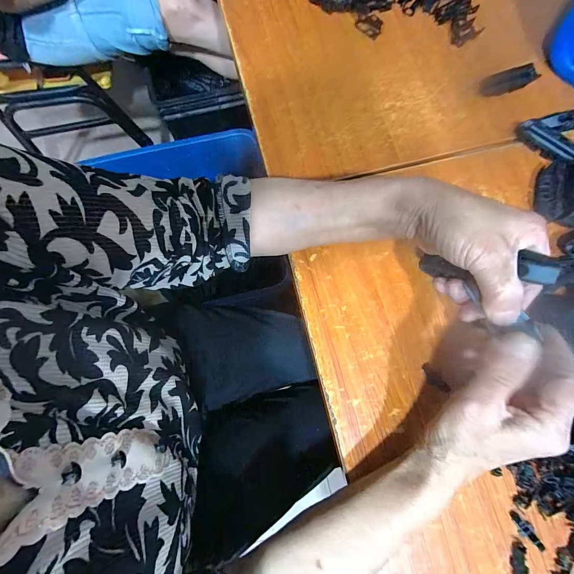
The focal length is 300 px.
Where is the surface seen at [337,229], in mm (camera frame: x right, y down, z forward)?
(47, -54, 280)

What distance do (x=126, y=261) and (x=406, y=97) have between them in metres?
0.397

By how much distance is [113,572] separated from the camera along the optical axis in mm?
170

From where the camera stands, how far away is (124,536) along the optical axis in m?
0.188

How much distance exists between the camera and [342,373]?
30.6 cm

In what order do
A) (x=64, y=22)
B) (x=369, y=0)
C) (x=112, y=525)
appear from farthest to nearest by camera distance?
(x=64, y=22) > (x=369, y=0) > (x=112, y=525)

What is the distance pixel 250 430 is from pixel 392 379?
0.199m

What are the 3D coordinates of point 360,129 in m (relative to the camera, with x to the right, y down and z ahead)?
(0.092, -0.198, 0.377)

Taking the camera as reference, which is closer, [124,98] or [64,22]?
[64,22]

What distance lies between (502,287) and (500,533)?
249mm

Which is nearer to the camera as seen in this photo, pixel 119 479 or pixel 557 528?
pixel 119 479

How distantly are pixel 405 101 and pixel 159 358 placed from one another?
429 mm

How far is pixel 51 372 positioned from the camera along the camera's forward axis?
18.8cm

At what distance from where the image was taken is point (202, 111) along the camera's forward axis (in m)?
0.792

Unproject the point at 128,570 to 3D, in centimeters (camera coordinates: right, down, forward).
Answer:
(-9.7, 17.4, 17.8)

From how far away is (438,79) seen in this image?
0.400 m

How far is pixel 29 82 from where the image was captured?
749 mm

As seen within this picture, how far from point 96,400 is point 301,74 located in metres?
0.437

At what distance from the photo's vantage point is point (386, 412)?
11.77 inches

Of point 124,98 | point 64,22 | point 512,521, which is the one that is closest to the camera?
point 512,521

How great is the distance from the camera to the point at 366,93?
1.281 feet

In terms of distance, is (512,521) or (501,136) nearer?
(512,521)

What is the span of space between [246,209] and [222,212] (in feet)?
0.081
